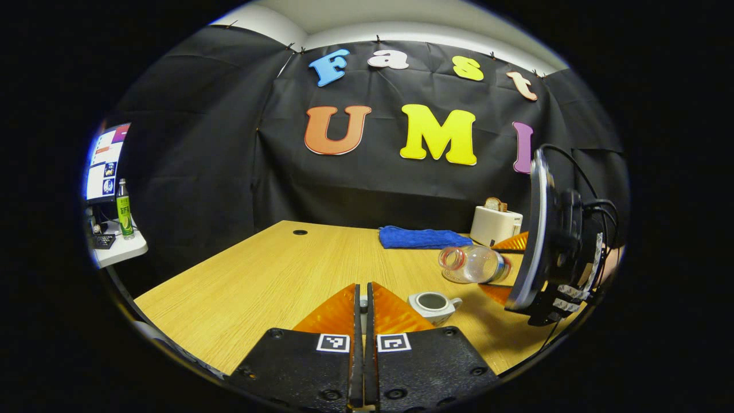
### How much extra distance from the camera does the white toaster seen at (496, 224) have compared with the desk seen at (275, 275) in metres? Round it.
Roughly 0.19 meters.

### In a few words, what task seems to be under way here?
Gripping a bottle over a table

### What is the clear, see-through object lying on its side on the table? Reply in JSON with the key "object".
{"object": "plastic bottle"}

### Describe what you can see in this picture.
A fisheye view shows a wooden table with a blue cloth, a white toaster, a white cup and a clear bottle by a second gripper, in front of a black curtain with colourful letters spelling 'Fast UMI'.

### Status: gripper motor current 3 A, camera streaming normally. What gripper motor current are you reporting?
My gripper motor current is 3 A.

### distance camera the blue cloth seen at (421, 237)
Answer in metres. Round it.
Roughly 0.61 meters.

